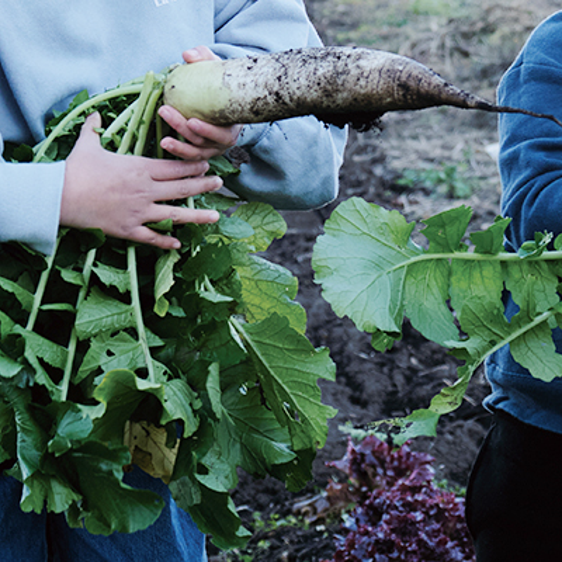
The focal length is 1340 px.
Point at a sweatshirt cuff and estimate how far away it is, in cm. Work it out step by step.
Pixel: (25, 203)
Endpoints: (18, 163), (34, 249)
Size in the image = sqrt((34 - 18)^2 + (249 - 163)^2) = 87 px
Physical size ≈ 7.0 cm
Distance from the camera = focal length * physical size / size in the image = 1340 * 7.0 / 87 = 107.8 cm
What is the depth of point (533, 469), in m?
1.365
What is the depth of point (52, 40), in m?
1.180
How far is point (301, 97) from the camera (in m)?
1.097
